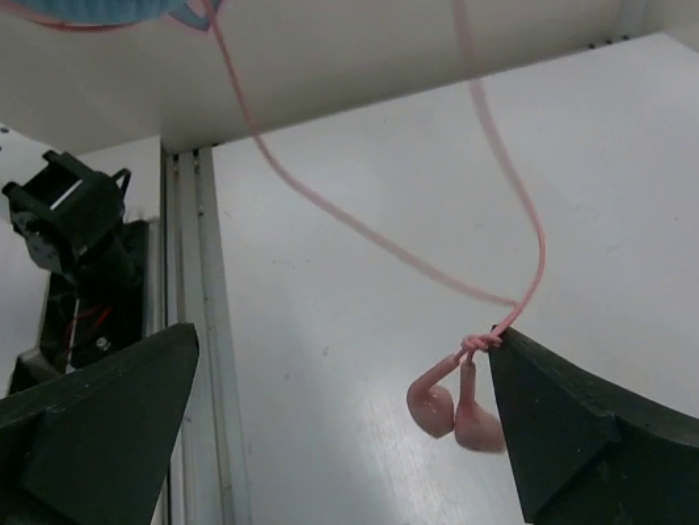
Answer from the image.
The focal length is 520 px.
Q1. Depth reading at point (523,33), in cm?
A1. around 78.2 cm

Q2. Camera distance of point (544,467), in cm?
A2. around 10.3 cm

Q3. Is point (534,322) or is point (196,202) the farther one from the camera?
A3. point (196,202)

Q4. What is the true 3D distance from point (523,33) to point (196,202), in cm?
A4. around 55.1 cm

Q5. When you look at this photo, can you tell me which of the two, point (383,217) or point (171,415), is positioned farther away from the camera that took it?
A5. point (383,217)

